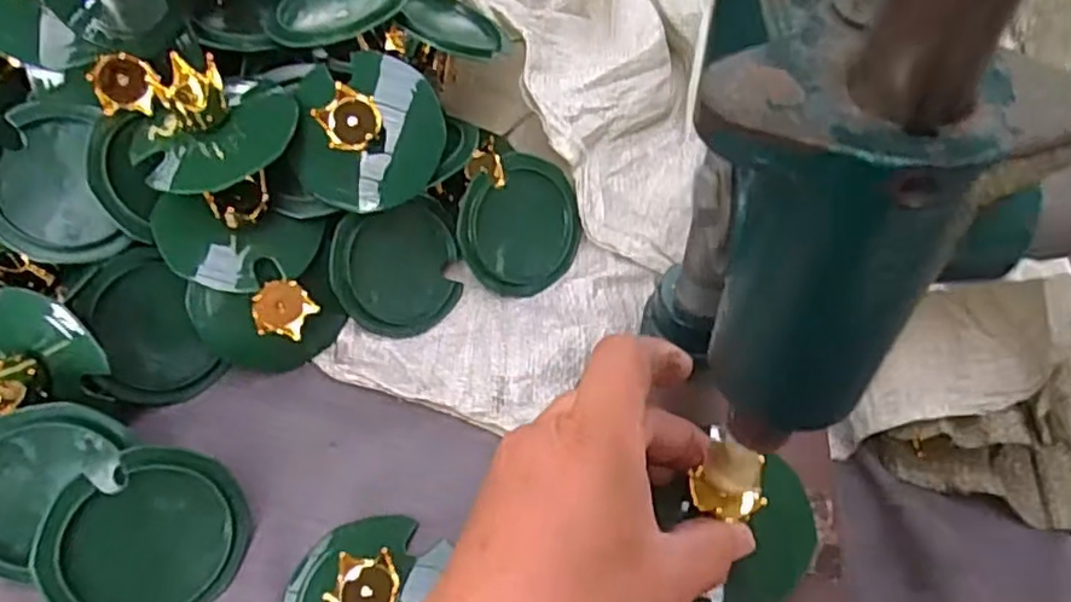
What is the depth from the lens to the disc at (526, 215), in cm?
41.5
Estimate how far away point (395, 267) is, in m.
0.39
